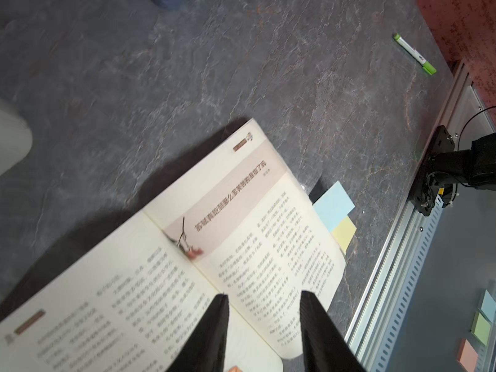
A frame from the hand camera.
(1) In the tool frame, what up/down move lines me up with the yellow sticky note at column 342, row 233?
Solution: 139 mm down
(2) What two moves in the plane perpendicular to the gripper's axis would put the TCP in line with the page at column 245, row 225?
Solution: 23 mm to the left / 65 mm down
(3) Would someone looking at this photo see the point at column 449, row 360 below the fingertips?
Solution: yes
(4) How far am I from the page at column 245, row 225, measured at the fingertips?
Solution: approx. 155 mm
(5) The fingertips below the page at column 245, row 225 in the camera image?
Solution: yes
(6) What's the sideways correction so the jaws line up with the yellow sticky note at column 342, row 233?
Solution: 131 mm to the right
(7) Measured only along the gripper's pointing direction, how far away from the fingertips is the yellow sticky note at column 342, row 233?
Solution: approx. 215 mm
